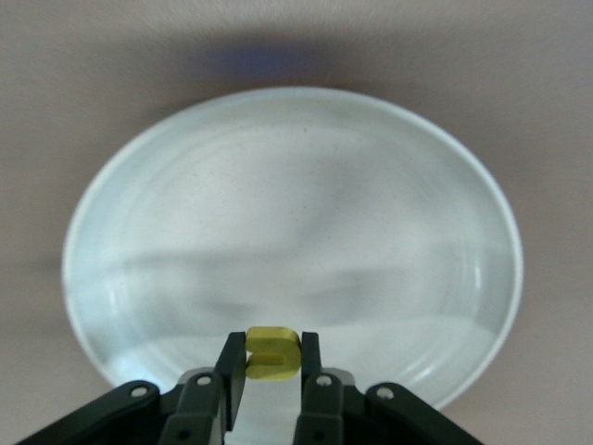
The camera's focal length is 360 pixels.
**Does the beige plate at (286, 213) lie beyond 10 inches of the camera? Yes or no?**
No

**quick check: the point at (202, 300) or the point at (222, 352) closer to cam?**
point at (222, 352)

**For this image, determine the depth of the point at (220, 313). I need it in inches. Just the number.**
7

**Estimate depth: the point at (132, 343). I need it in inches. Just the number.**
7

**How far off is the point at (79, 297) from whoever took this picture? I need it in inches. Just the number.**
6

**Say how far the point at (538, 246) is from the point at (202, 300). I need it in inches. Just the number.**
7

